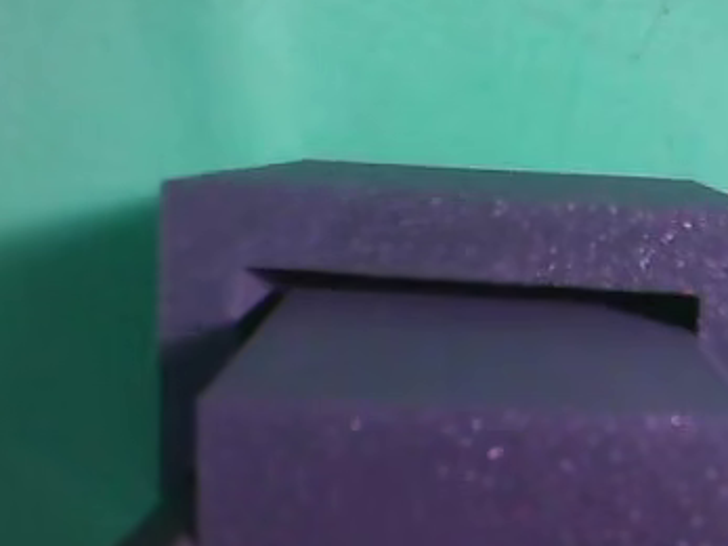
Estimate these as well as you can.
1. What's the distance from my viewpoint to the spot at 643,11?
20.5 centimetres, roughly.
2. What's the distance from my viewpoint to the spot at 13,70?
23.6 centimetres, roughly.
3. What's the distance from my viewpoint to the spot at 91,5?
23.0 centimetres, roughly.
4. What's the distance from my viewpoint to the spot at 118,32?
23.0 centimetres, roughly.
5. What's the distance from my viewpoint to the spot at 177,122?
22.9 centimetres, roughly.
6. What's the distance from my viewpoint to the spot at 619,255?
13.1 centimetres, roughly.
